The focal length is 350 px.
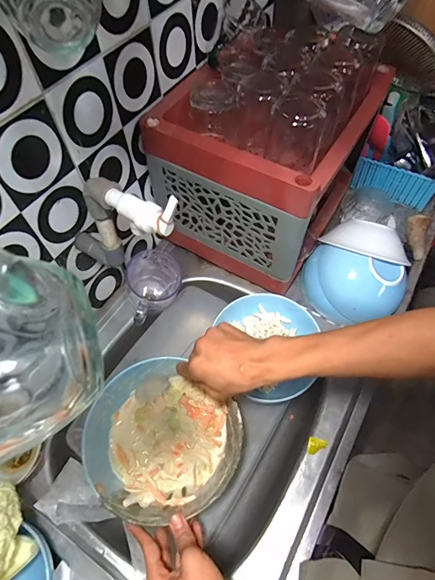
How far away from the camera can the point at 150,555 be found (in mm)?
380

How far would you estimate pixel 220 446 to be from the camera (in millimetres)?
504

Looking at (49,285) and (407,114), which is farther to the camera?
(407,114)

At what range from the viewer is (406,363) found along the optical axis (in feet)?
1.134

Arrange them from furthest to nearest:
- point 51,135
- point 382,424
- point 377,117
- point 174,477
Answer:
1. point 382,424
2. point 377,117
3. point 174,477
4. point 51,135

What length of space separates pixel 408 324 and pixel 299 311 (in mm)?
239

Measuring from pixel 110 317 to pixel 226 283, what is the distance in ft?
0.788

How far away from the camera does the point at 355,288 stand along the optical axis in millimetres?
619

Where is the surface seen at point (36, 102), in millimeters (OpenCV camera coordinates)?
(-204, -211, 397)

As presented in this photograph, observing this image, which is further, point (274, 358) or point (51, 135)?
point (51, 135)

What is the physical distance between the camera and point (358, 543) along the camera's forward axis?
40.7cm

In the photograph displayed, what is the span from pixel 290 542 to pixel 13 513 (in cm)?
36.8

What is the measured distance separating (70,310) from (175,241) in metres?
0.617

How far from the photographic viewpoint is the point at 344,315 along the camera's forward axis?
639 millimetres

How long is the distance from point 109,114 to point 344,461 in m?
0.612

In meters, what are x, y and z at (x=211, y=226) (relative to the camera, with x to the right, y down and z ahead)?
(-0.010, -0.114, 0.628)

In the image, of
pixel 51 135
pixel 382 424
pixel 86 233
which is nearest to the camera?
pixel 51 135

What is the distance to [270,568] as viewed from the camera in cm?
48.9

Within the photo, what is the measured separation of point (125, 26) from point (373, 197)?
1.790 feet

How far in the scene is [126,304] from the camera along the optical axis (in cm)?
69.7

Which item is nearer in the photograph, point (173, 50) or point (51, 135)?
point (51, 135)

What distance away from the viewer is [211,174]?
0.526 meters

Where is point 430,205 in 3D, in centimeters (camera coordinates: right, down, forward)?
(48.5, -19.2, 80.1)
